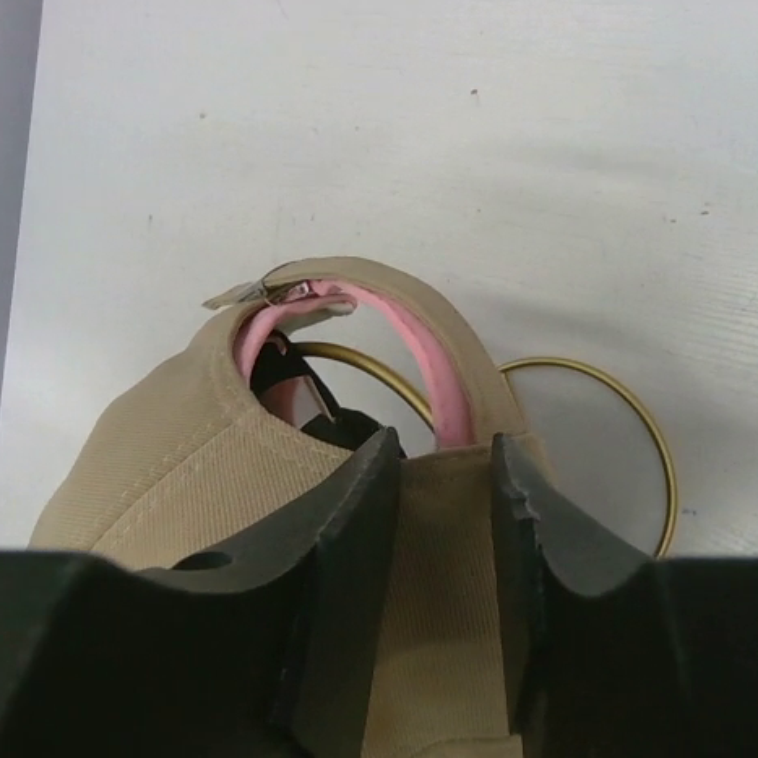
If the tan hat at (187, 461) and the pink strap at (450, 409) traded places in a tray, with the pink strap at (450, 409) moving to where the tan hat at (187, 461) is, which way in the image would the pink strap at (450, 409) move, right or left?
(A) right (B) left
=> B
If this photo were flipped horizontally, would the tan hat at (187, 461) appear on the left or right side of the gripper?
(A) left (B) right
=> B
